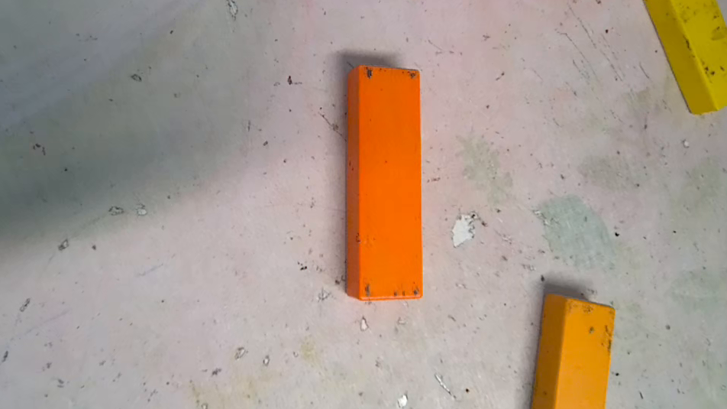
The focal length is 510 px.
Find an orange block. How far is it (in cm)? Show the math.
Pixel: (386, 266)
Edges: (347, 183), (421, 183)
Span in pixels = 421 - 347 = 74 px
Real span ≈ 3.0 cm
Depth = focal length * real span / span in pixels = 510 * 3.0 / 74 = 20.7 cm
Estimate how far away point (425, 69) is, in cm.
23.1
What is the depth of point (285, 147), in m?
0.211
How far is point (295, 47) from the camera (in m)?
0.215
